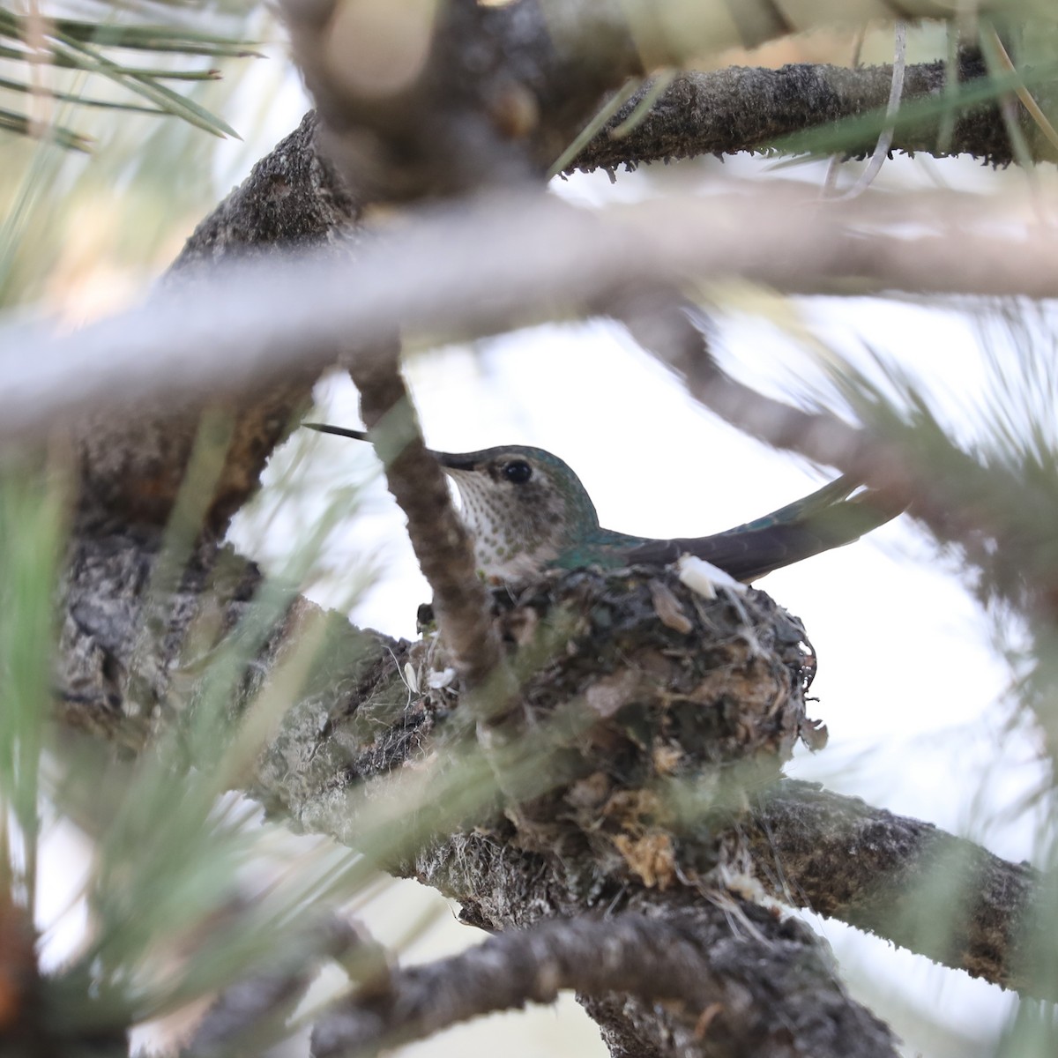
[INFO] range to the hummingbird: 208 mm
